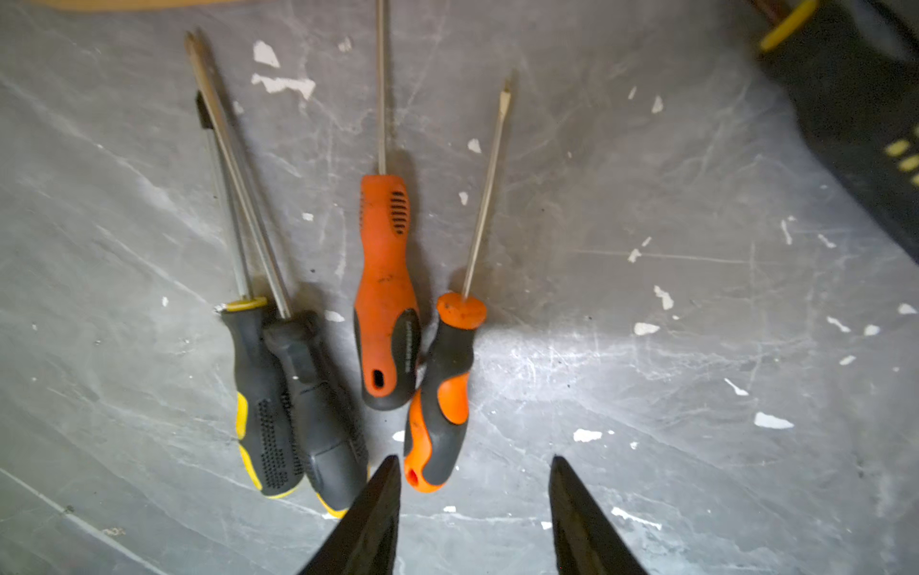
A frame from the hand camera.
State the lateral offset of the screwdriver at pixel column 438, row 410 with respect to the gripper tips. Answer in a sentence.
Laterally, the screwdriver at pixel column 438, row 410 lies away from the gripper tips by 1.0 cm to the left.

